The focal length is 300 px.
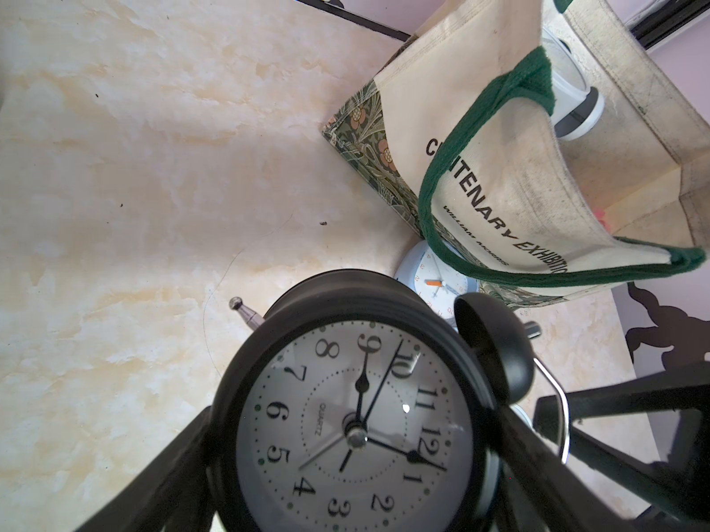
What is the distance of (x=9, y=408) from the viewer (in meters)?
0.195

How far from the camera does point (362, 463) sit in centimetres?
7.7

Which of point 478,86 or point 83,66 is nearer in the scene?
point 478,86

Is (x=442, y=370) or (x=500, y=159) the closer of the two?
(x=442, y=370)

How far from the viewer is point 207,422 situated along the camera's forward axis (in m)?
0.078

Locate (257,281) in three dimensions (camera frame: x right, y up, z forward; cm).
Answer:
(-9.4, -1.3, 28.4)

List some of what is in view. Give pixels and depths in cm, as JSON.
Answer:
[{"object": "canvas bag", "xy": [496, 193], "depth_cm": 21.1}]

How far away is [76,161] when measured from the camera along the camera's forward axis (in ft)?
0.775

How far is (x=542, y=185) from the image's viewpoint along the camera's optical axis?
183 millimetres

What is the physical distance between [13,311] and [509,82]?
1.164 ft

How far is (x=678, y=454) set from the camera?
0.141 m

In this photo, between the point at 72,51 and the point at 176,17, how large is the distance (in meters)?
0.103

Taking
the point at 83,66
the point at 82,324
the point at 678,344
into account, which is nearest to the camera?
the point at 82,324

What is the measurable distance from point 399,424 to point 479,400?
0.84 inches

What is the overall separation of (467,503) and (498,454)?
0.016 meters

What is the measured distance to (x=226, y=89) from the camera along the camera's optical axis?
1.014 feet

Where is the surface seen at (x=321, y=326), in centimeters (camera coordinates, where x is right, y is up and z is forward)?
(-0.9, -1.4, 7.7)

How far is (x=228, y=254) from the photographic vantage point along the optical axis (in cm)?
27.7
